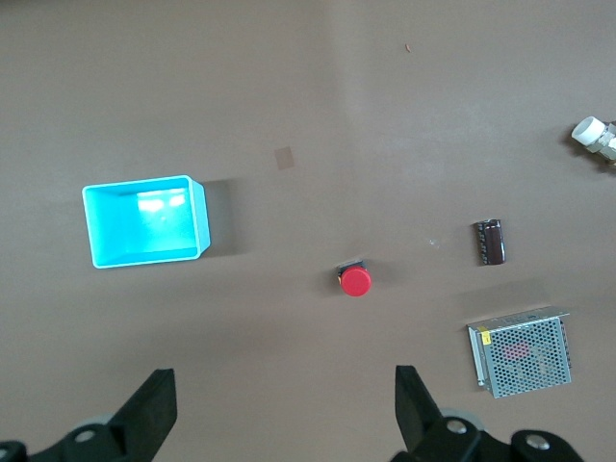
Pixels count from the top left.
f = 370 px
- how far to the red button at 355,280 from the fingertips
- 32.0 centimetres
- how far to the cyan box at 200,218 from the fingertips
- 38.1 centimetres
